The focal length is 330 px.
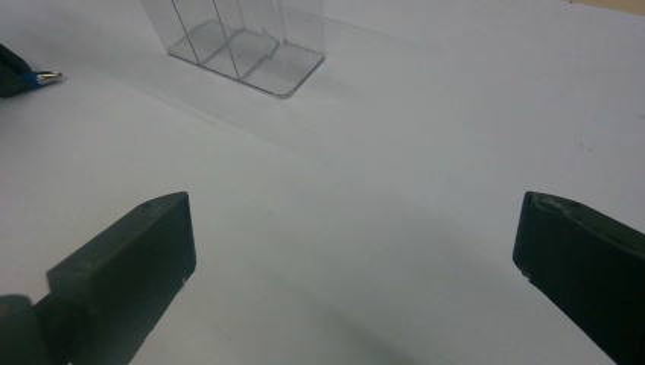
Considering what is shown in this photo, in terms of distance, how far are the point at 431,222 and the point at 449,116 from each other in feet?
0.27

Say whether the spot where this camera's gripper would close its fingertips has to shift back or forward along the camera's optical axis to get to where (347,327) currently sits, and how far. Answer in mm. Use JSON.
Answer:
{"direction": "forward", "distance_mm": 37}

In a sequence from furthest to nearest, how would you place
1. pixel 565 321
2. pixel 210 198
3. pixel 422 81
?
pixel 422 81 → pixel 210 198 → pixel 565 321

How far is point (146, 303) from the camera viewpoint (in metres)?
0.07

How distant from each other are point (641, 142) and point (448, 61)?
0.13 meters

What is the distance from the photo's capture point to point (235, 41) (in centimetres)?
21.8

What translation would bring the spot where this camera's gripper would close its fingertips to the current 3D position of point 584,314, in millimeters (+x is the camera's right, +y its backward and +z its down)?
(48, 41, 22)

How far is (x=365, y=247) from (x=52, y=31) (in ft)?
1.20

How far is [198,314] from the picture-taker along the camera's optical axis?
156 mm

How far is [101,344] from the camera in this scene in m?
0.06

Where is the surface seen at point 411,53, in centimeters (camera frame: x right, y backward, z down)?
(7.1, -26.0, -10.1)

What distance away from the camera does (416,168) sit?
7.79 inches

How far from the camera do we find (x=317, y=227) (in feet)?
0.59

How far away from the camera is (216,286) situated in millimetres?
163

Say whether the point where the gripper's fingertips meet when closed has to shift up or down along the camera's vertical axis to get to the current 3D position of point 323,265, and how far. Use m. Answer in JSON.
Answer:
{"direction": "down", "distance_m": 0.035}

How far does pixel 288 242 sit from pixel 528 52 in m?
0.23

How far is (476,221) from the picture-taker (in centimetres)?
17.6

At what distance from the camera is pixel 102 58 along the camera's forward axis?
283 millimetres

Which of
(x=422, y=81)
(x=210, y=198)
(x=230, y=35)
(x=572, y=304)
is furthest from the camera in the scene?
(x=422, y=81)

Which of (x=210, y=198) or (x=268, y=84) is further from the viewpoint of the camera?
(x=268, y=84)

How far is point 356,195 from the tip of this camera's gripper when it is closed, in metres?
0.08

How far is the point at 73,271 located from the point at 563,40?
332 millimetres

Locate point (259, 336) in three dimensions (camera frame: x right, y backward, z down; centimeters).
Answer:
(-2.8, -14.9, 7.0)

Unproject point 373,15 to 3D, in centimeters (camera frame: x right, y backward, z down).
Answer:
(4.6, -29.5, -14.9)

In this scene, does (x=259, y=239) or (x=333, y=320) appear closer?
(x=333, y=320)

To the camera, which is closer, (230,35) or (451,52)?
(230,35)

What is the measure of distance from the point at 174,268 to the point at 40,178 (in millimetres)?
195
